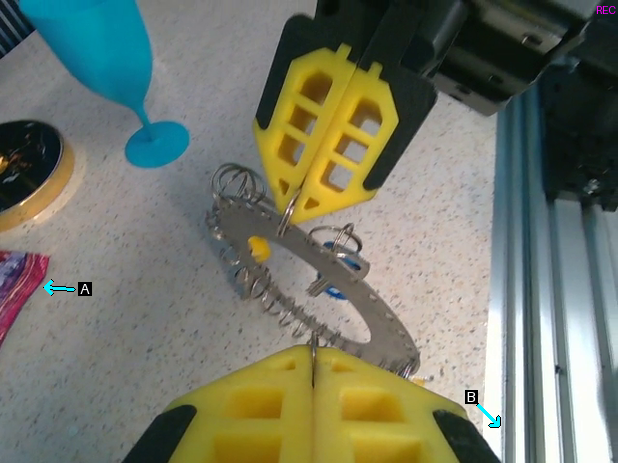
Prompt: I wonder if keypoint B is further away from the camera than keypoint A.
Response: nope

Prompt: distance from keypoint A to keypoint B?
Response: 38.8 centimetres

